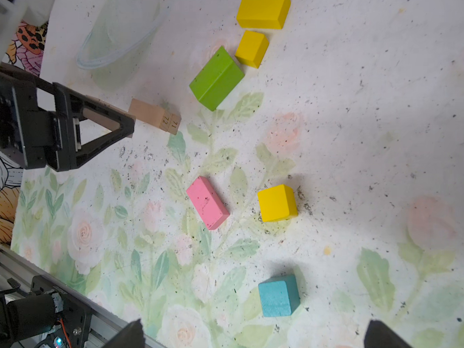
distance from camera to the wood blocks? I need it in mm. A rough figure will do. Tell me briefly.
276 mm.
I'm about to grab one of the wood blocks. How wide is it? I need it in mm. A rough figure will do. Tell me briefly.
About 33 mm.
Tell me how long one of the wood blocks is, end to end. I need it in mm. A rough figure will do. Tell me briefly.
About 63 mm.
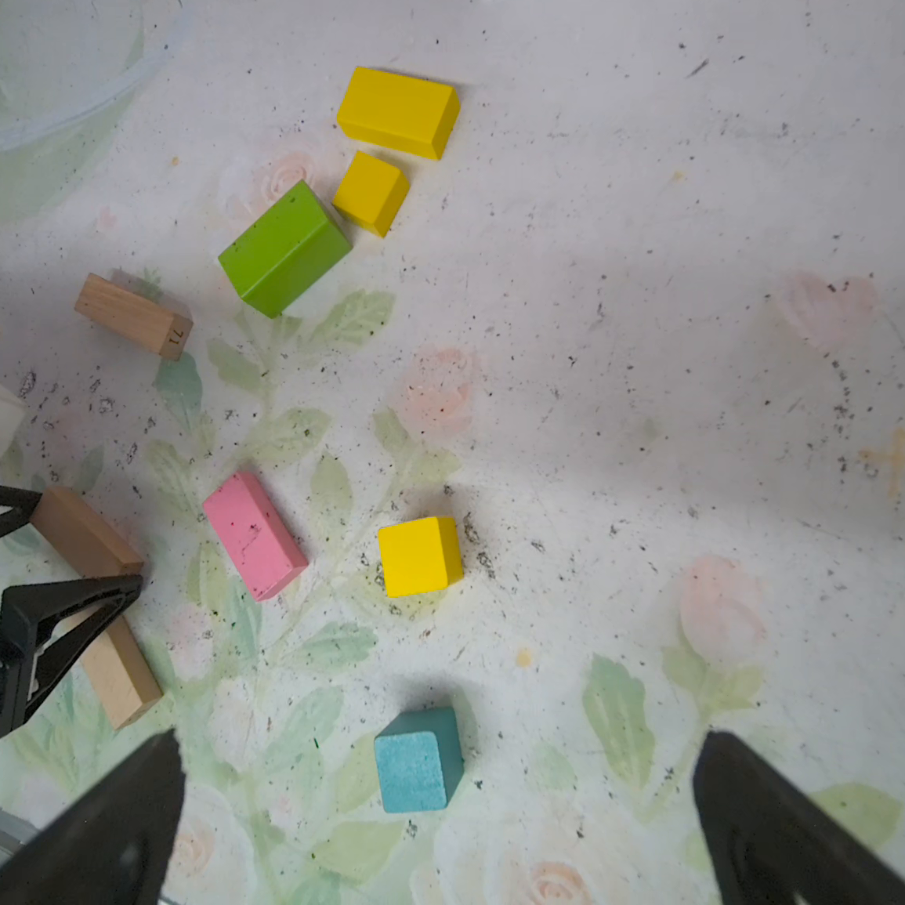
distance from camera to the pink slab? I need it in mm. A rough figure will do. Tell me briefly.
276 mm.
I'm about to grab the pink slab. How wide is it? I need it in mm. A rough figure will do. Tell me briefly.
About 34 mm.
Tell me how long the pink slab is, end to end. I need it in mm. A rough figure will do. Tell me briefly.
About 62 mm.
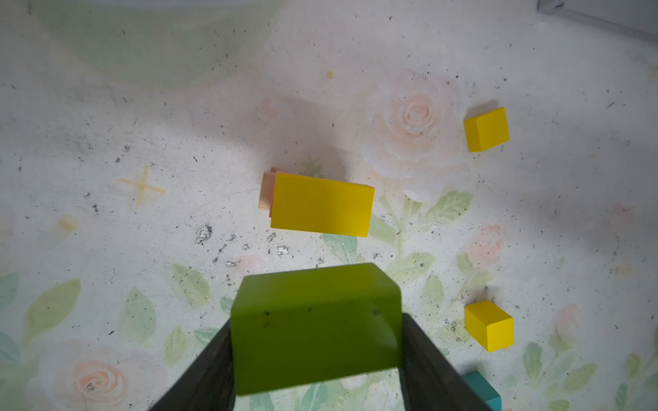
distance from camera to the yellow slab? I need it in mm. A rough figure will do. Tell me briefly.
136 mm.
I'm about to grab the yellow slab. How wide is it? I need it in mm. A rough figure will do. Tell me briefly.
About 30 mm.
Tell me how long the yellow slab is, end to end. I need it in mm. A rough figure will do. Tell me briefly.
About 58 mm.
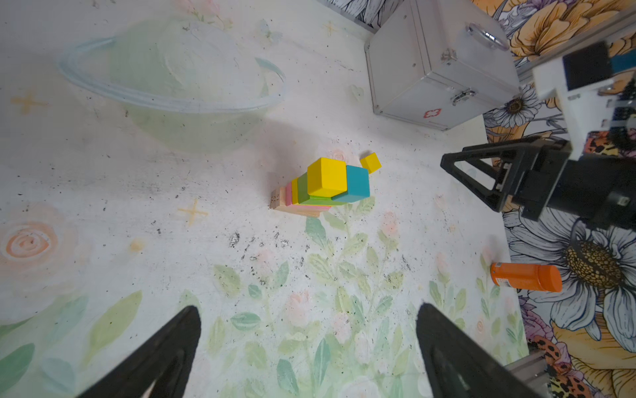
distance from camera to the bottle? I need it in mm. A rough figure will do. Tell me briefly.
493 mm.
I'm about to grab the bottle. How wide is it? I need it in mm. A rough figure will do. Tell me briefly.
About 53 mm.
